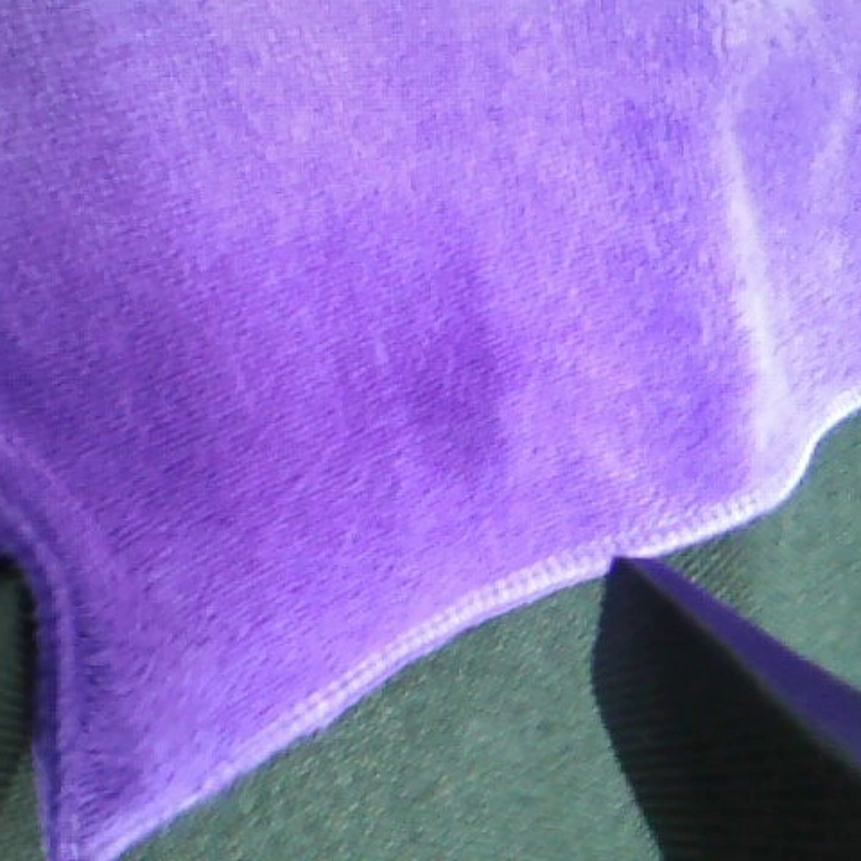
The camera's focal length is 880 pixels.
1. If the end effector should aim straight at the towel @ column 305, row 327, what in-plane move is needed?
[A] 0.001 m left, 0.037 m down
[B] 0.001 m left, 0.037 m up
B
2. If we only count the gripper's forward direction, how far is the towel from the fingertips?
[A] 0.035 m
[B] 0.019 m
B
